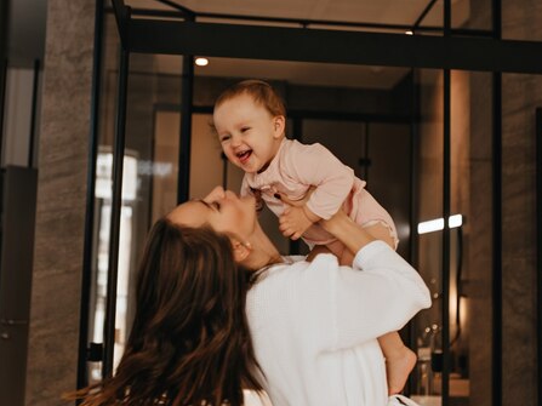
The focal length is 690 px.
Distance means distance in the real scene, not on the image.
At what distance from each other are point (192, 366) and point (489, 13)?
105 inches

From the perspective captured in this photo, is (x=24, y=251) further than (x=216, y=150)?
Yes

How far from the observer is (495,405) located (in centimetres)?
309

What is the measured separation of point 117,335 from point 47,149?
34.8 inches

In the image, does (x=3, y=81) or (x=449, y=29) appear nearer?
(x=3, y=81)

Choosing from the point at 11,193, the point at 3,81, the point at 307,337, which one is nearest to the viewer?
the point at 3,81

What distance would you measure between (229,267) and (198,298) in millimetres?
80

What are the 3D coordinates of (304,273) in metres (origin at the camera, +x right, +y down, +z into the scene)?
(0.06, 0.12, 1.21)

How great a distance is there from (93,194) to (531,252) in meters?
2.33

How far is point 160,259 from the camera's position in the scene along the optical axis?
1237 mm

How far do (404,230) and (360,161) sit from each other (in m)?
0.40

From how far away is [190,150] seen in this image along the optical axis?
10.0ft

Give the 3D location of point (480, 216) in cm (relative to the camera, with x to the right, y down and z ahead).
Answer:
(96, 6, 320)

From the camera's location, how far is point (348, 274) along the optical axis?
46.8 inches

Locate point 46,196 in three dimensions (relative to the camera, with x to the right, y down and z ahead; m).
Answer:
(-1.00, -0.03, 3.02)

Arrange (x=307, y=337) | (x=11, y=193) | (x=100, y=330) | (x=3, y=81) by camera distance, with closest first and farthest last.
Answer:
(x=3, y=81), (x=307, y=337), (x=100, y=330), (x=11, y=193)

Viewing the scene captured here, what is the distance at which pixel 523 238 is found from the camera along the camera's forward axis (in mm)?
3162

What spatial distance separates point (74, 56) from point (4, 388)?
2.46 m

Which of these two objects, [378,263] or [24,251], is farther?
[24,251]

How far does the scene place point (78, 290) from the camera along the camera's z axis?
9.87ft

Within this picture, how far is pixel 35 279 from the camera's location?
2992 millimetres

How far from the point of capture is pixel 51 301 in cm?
299

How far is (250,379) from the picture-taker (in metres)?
1.34
